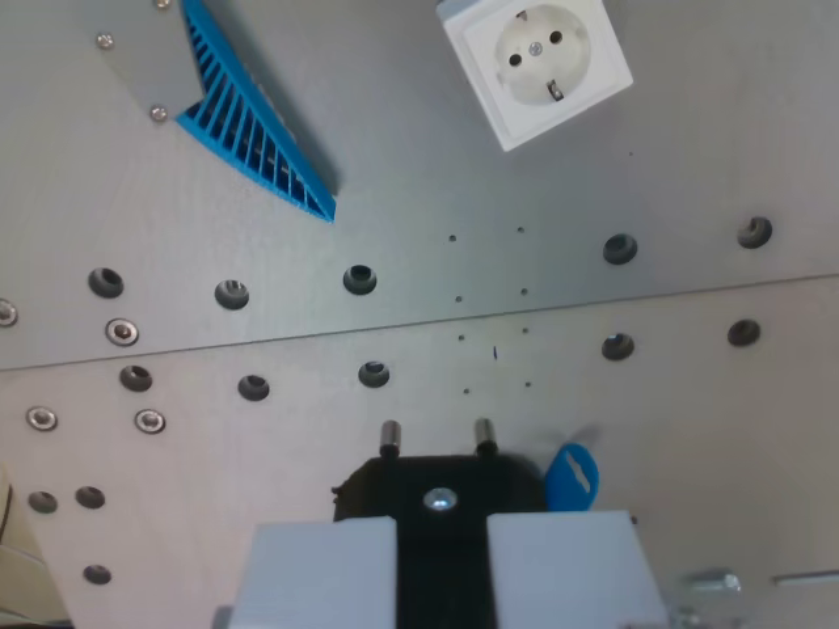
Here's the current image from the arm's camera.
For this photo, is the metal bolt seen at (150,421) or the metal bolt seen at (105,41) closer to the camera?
the metal bolt seen at (105,41)
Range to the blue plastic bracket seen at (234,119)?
roughly 36.1 cm
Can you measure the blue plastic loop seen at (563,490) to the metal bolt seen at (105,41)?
roughly 33.5 cm
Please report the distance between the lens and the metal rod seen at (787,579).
roughly 54.3 cm
